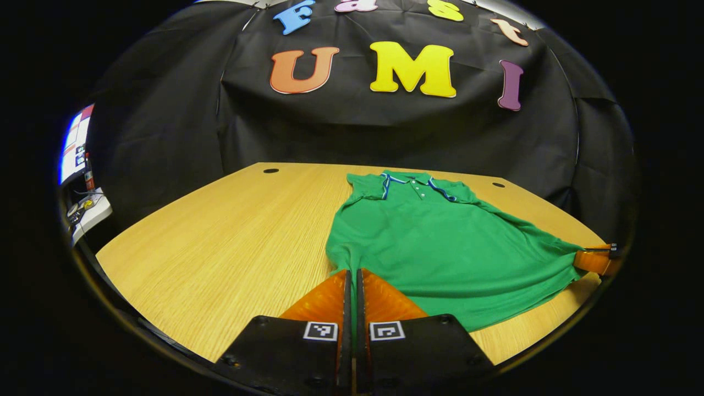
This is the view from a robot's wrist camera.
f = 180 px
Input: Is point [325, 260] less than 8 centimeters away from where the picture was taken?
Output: no
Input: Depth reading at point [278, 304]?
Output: 13.8 centimeters
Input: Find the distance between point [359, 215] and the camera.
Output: 30.7 centimeters
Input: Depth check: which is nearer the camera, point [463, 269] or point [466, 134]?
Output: point [463, 269]
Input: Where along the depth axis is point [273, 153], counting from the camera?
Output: 69.6 centimeters
